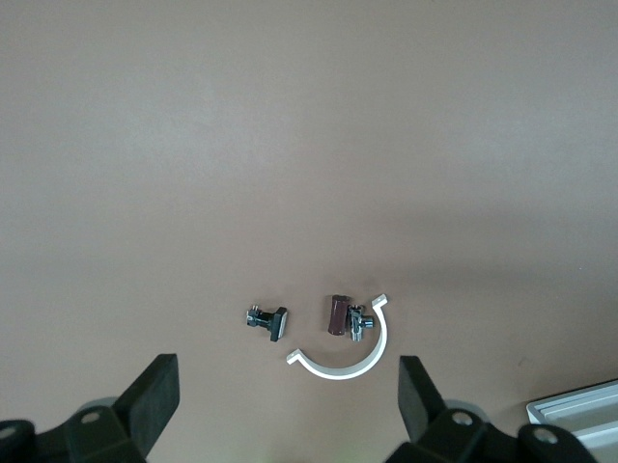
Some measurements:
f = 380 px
1. How far does the surface at (547, 258) sit from the surface at (556, 138), in centimeters? Answer in a sentence.
My estimate is 19.1 centimeters.
2. Could you estimate how far the surface at (383, 148) is from the camera, in centimeters? Tell me briefly.
Roughly 58.6 centimeters.
3. How far is the surface at (547, 258) from where the picture was taken, in centimeters? Tell me briefly.
About 61.0 centimeters.
4. How far is the surface at (298, 182) from me, looking through this camera, in centimeters? Tell me briefly.
Roughly 59.9 centimeters from the viewpoint.
5. How distant is the surface at (383, 148) from the surface at (236, 410), in centimeters? Tell me briefly.
Best guess: 52.5 centimeters.
